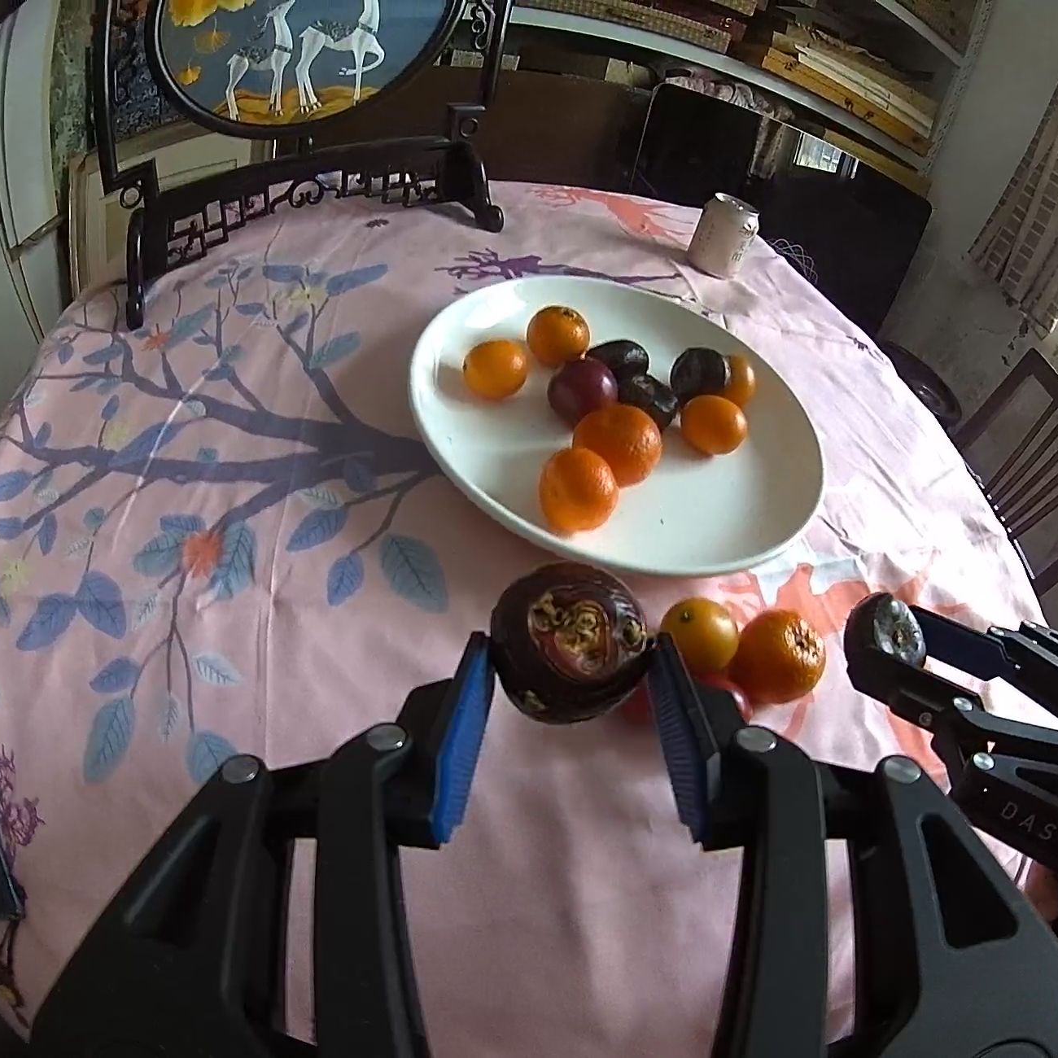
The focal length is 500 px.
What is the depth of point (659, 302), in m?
0.361
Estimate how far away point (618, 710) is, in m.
0.201
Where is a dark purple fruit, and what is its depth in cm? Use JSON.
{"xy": [566, 626], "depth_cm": 11.5}
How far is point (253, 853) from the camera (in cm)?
4.6
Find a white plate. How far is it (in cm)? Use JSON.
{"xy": [701, 516], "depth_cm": 27.0}
